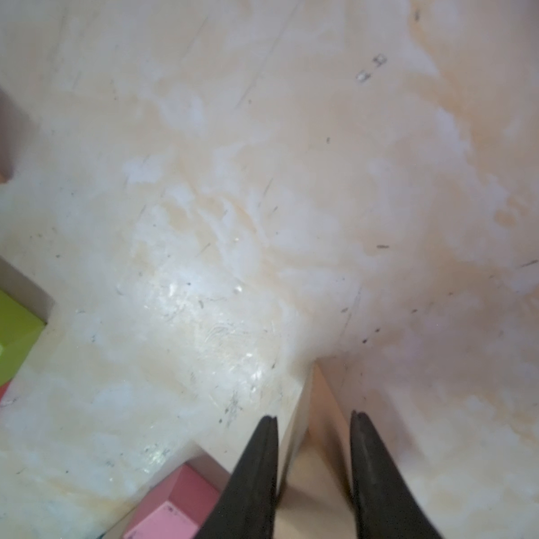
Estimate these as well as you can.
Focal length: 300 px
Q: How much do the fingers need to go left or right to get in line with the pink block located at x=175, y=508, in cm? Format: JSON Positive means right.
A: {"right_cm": -5.1}
